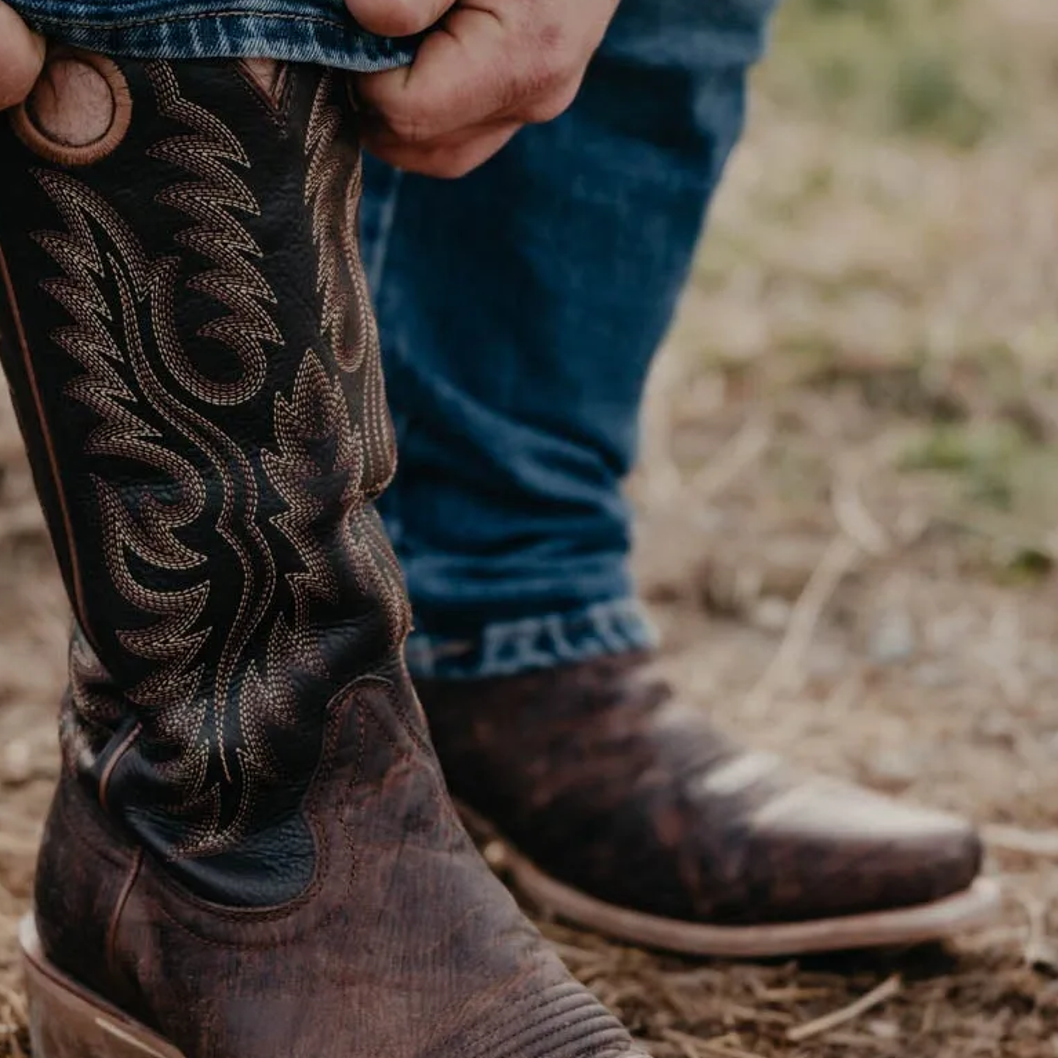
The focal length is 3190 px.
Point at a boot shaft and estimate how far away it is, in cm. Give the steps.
Position in the image: (195, 433)
Opposite edges: (151, 61), (255, 902)
Size in pixels = √((255 - 151)² + (902 - 61)²) = 847 px
True size ≈ 25.0 cm
Distance = focal length × true size / size in pixels = 3190 × 25.0 / 847 = 94.2 cm
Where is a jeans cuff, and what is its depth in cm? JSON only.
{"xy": [200, 28], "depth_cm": 88.6}
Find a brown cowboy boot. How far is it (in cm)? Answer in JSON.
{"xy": [305, 748], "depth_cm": 96.0}
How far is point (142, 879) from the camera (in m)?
0.980
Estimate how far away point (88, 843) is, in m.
0.994
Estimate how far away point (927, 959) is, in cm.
114.2
